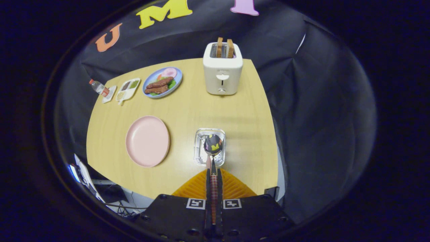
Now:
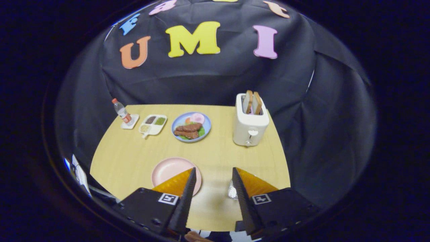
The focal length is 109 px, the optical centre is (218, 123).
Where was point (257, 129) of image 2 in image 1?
[227, 73]
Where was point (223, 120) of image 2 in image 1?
[198, 72]
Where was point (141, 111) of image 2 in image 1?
[118, 81]
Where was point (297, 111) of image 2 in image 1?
[287, 67]
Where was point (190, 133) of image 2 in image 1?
[159, 88]
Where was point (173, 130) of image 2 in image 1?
[144, 89]
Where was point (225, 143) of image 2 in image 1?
[198, 94]
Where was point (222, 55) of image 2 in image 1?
[194, 15]
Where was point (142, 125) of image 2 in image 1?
[119, 93]
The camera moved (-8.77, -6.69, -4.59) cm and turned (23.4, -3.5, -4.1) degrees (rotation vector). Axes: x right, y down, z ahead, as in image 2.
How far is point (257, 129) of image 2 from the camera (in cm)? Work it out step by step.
Match in image 1: (227, 73)
Lens distortion: too large to triangulate
Estimated depth ≈ 37.7 cm
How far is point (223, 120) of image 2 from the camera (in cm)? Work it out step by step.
Match in image 1: (198, 72)
Lens distortion: too large to triangulate
Estimated depth ≈ 61.0 cm
